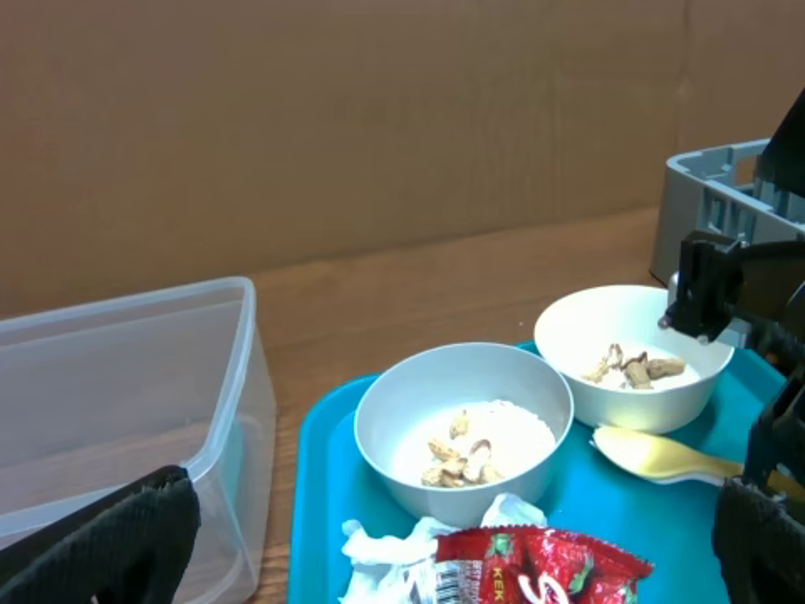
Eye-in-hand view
- Looking at the fingertips, which is closer: the small white bowl at pixel (602, 316) or the red wrapper at pixel (514, 564)?
- The red wrapper is the closer one.
